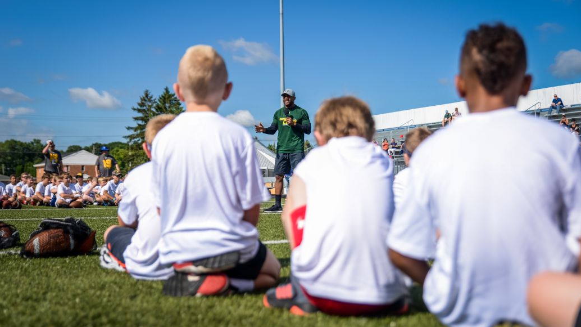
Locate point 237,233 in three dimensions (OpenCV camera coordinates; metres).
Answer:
(-0.33, 0.44, 2.98)

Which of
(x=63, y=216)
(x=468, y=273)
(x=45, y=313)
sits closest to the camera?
(x=468, y=273)

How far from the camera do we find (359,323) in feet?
8.26

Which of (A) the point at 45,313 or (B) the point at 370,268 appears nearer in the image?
(B) the point at 370,268

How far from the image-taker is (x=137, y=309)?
2871 millimetres

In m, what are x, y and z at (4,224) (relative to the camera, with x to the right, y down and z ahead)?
(-3.67, 0.79, 6.00)

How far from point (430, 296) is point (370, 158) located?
2.60 feet

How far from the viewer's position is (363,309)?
254 cm

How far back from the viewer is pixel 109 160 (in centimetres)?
2083

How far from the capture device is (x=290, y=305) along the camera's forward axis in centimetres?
283

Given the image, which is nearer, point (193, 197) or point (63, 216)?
point (193, 197)

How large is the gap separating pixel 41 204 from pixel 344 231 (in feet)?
70.5

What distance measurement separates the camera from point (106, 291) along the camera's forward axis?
3387 mm

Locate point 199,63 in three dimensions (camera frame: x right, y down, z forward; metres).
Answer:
(-0.59, -0.65, 3.03)

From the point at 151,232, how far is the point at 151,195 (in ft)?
1.07

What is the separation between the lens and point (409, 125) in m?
32.5

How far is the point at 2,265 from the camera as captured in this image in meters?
4.56

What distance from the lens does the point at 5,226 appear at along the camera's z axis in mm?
6005

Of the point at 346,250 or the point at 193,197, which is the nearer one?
the point at 346,250

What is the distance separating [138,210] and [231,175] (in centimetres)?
126

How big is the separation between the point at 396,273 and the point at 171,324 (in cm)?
124

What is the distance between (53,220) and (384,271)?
14.2 ft

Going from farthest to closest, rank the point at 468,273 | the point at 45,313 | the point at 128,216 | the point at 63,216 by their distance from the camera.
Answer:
the point at 63,216, the point at 128,216, the point at 45,313, the point at 468,273
